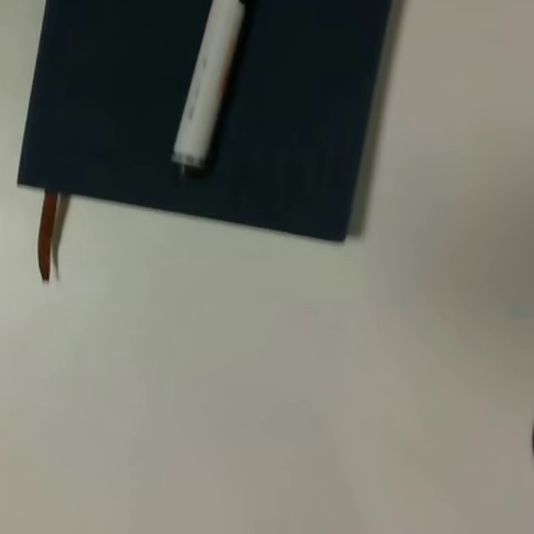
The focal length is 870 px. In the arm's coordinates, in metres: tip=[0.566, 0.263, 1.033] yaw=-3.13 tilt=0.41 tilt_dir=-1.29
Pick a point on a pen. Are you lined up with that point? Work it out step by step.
Pen: pixel (218, 52)
Spot straight below the gripper: (215, 252)
Gap right in the picture ≈ 0.002 m
Gap up in the picture ≈ 0.087 m
Picture right, in the arm's axes = (cos(yaw), sin(yaw)) = (cos(-3.13), sin(-3.13)) = (-1.000, -0.012)
Picture up, in the arm's axes = (-sin(yaw), cos(yaw)) = (0.012, -1.000)
Move = gap right × picture right + gap up × picture up = 0.002 × (-1.000, -0.012) + 0.087 × (0.012, -1.000) = (-0.001, -0.087) m
Target = tip + move = (0.566, 0.263) + (-0.001, -0.087) = (0.565, 0.176) m
Length of the move = √((-0.001)² + (-0.087)²) = 0.087 m
Lined up (within 0.02 m)? 0.087 ≥ 0.02, so no
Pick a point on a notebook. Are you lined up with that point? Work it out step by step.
Notebook: pixel (124, 59)
Spot straight below the gripper: (215, 252)
Gap right in the picture ≈ -0.040 m
Gap up in the picture ≈ 0.087 m
Picture right, in the arm's axes = (cos(yaw), sin(yaw)) = (cos(-3.13), sin(-3.13)) = (-1.000, -0.012)
Picture up, in the arm's axes = (-sin(yaw), cos(yaw)) = (0.012, -1.000)
Move = gap right × picture right + gap up × picture up = -0.040 × (-1.000, -0.012) + 0.087 × (0.012, -1.000) = (0.041, -0.087) m
Target = tip + move = (0.566, 0.263) + (0.041, -0.087) = (0.607, 0.176) m
Length of the move = √(0.041² + (-0.087)²) = 0.096 m
Lined up (within 0.02 m)? 0.096 ≥ 0.02, so no
